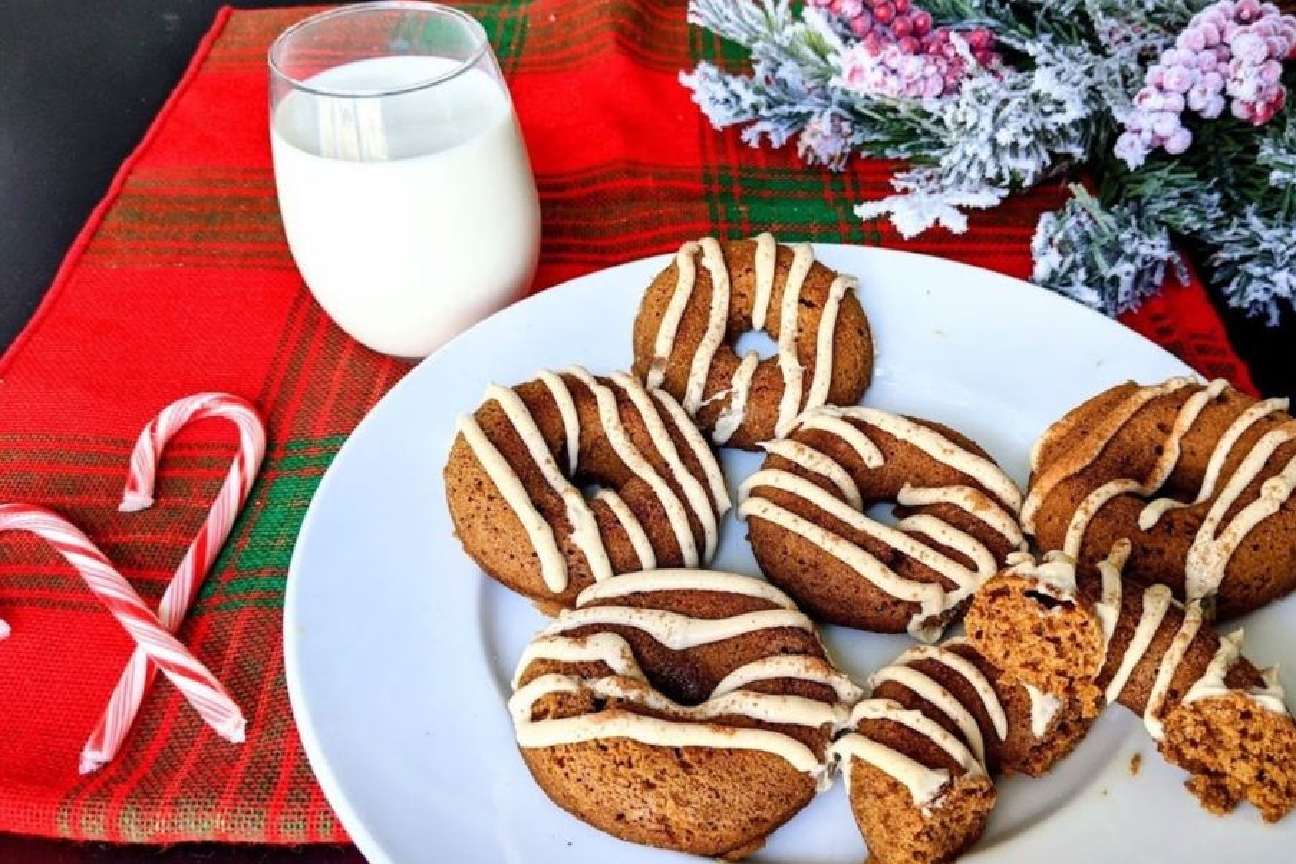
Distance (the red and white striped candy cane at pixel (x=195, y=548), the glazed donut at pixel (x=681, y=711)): 15 cm
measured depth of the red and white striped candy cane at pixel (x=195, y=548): 45 cm
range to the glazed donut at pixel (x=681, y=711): 39 cm
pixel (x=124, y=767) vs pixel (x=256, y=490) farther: pixel (x=256, y=490)
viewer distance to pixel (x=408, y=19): 49 cm
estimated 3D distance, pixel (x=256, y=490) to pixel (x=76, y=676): 8 cm
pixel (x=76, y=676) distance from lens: 43 cm
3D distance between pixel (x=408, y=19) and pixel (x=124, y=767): 23 cm
